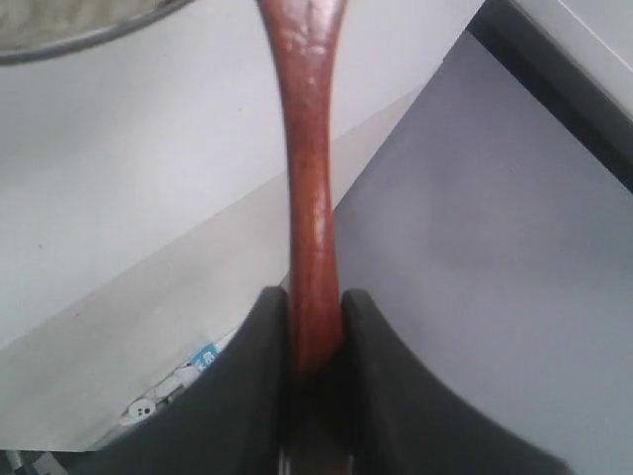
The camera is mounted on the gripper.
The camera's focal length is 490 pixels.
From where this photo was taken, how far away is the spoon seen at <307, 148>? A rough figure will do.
Estimated at 0.10 metres.
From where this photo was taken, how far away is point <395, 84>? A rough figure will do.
Estimated at 0.51 metres.
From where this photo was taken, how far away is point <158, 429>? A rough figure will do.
Estimated at 0.07 metres.
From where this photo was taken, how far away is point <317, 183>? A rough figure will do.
Estimated at 0.10 metres.
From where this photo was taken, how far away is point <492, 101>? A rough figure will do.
Estimated at 0.91 metres.
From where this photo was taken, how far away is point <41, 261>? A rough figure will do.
Estimated at 0.30 metres.
